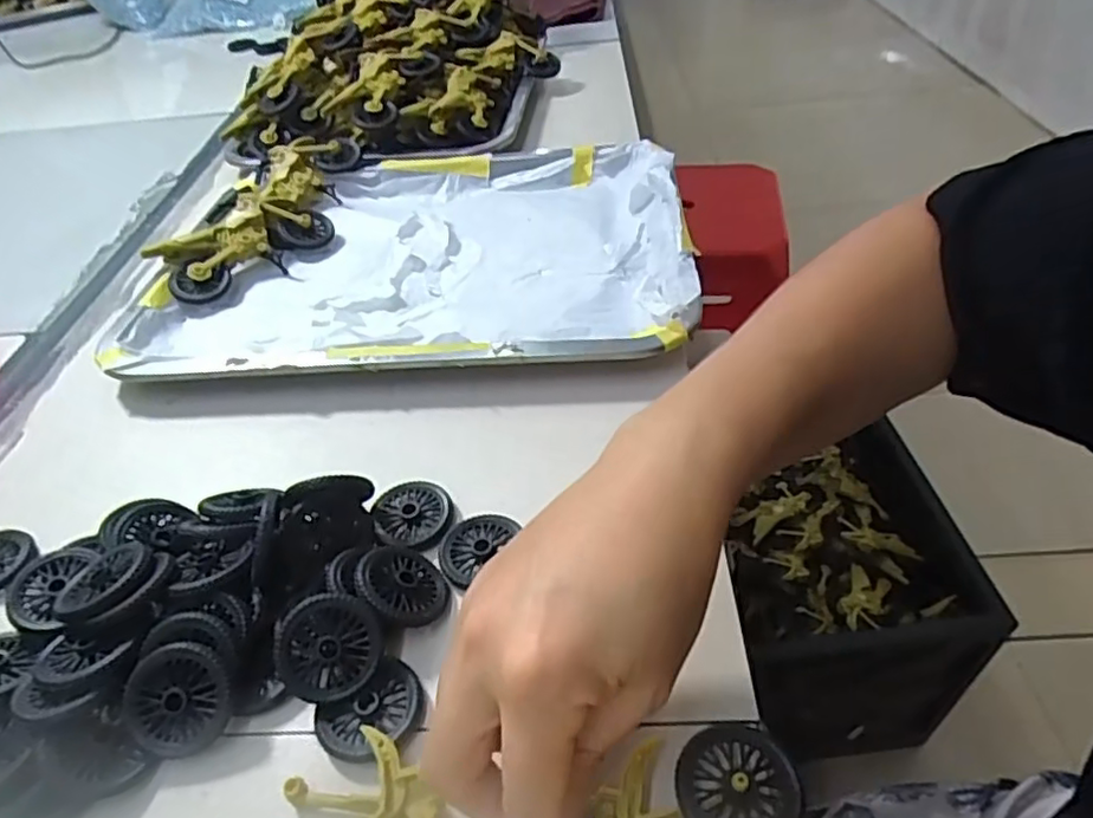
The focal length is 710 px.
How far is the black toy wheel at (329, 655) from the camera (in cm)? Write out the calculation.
Edges: (273, 648), (383, 647)
Real span ≈ 4.1 cm
Span in pixels = √((383 − 273)² + (648 − 647)²) = 110 px
Depth = focal length × real span / span in pixels = 710 × 4.1 / 110 = 26.5 cm
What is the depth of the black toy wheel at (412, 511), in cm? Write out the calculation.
Edges: (370, 514), (454, 514)
Real span ≈ 3.8 cm
Span in pixels = 454 − 370 = 84 px
Depth = focal length × real span / span in pixels = 710 × 3.8 / 84 = 32.1 cm
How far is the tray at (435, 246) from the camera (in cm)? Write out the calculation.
Edges: (100, 341), (702, 291)
Real span ≈ 40.8 cm
Span in pixels = √((702 − 100)² + (341 − 291)²) = 604 px
Depth = focal length × real span / span in pixels = 710 × 40.8 / 604 = 48.0 cm
